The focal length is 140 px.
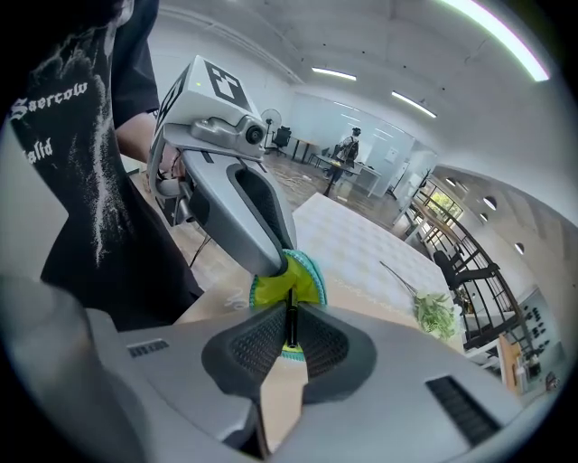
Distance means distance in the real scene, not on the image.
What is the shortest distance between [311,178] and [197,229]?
304.8cm

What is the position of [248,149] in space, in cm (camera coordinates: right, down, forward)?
(-4.8, -9.4, 13.3)

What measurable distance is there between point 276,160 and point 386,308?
15.102ft

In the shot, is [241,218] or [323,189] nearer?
[241,218]

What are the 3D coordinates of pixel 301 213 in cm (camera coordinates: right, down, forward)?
(3.3, -7.5, 48.5)

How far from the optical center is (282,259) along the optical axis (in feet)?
0.344

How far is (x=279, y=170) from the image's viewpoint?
3.341 metres

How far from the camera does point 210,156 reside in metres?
0.106

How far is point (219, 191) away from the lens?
0.320 feet

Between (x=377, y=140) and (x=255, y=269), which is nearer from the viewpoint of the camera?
(x=255, y=269)

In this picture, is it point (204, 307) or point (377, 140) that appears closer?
point (204, 307)

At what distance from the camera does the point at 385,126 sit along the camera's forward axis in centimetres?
330.5

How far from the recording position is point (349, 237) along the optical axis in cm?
46.4

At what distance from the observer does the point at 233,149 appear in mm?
124

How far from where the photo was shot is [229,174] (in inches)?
4.38

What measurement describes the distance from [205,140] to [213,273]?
1188 millimetres

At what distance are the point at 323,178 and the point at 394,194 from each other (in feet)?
12.027
